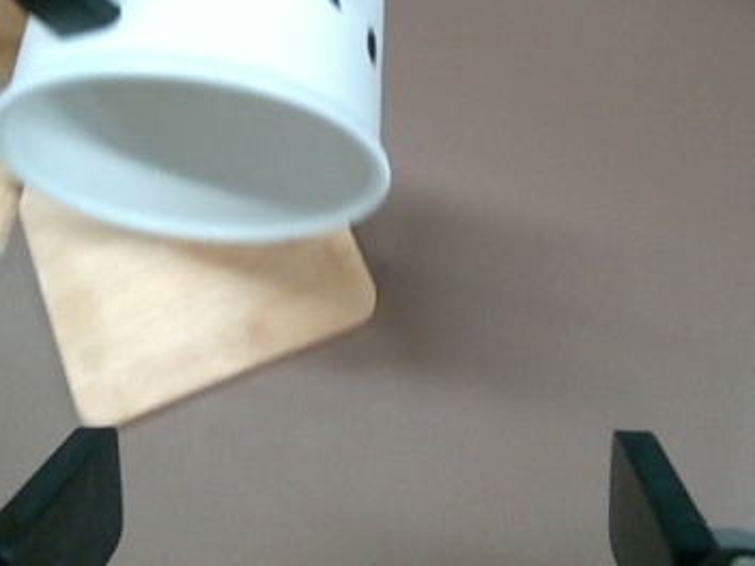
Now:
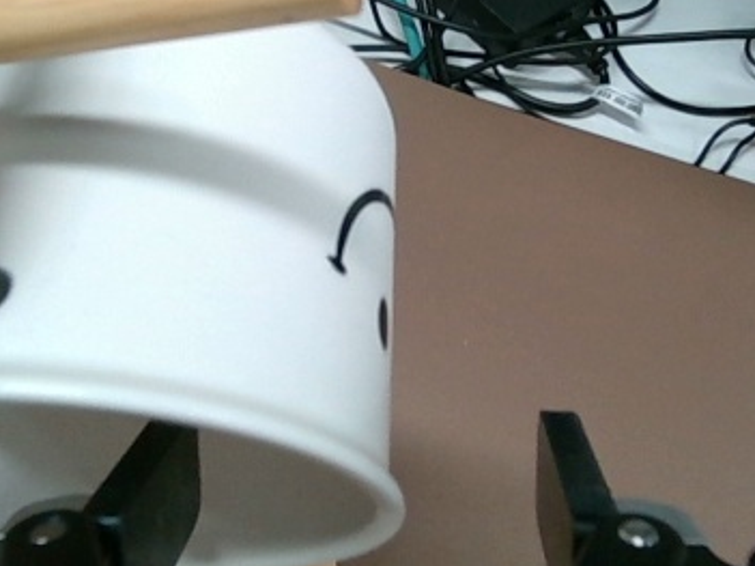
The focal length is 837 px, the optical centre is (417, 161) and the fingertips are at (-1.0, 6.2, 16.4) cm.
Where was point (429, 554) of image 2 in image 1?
[452, 289]
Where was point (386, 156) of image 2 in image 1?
out of view
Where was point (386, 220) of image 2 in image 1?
out of view
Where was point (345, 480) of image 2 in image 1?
[347, 141]
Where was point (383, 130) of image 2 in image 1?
out of view
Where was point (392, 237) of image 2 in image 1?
out of view
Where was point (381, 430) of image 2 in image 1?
[372, 112]
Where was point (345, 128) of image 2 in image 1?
out of view
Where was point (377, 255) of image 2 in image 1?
out of view
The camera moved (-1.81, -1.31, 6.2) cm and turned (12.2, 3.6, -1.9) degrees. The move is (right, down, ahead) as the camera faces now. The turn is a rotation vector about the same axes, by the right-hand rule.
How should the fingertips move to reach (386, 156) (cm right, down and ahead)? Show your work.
In image 1: out of view, so can't triangulate
Depth: about 16.3 cm
Right of the camera = (x - centre x) * depth / focal length = (386 - 417) * 16.3 / 837 = -0.6 cm
Down from the camera = (y - centre y) * depth / focal length = (156 - 161) * 16.3 / 837 = -0.1 cm
Offset = (right, down, depth) - fingertips = (-0.6, -0.1, 16.3) - (-1.0, 6.2, 16.4) = (0.4, -6.3, -0.1) cm
Between the fingers? no
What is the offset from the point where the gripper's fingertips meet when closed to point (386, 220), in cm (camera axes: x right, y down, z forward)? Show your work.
In image 1: out of view, so can't triangulate
Depth: about 15.6 cm
Right of the camera = (x - centre x) * depth / focal length = (386 - 417) * 15.6 / 837 = -0.6 cm
Down from the camera = (y - centre y) * depth / focal length = (220 - 161) * 15.6 / 837 = 1.1 cm
Offset = (right, down, depth) - fingertips = (-0.6, 1.1, 15.6) - (-1.0, 6.2, 16.4) = (0.4, -5.1, -0.8) cm
Between the fingers? no
